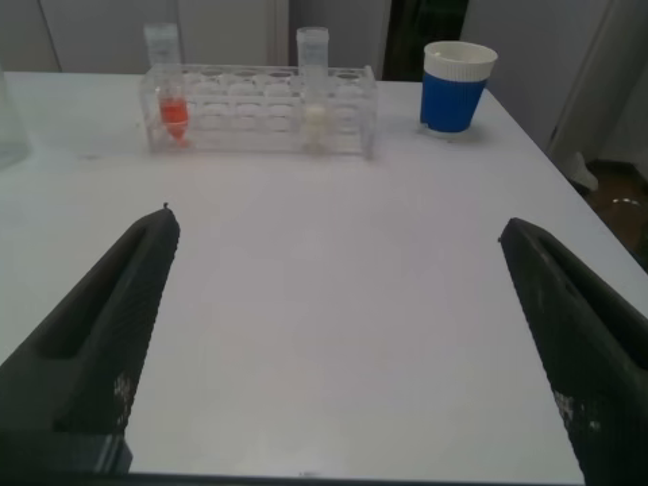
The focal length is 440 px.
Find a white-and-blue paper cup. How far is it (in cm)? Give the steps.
Pixel: (458, 61)
Opposite edges: (456, 132), (461, 41)
Apparent span = √((461 − 456)² + (132 − 41)²) = 91 px
Real span ≈ 10.2 cm
Distance = focal length × real span ÷ apparent span = 440 × 10.2 ÷ 91 = 49.3 cm
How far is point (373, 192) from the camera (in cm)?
41.5
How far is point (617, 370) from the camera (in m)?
0.074
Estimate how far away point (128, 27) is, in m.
1.278
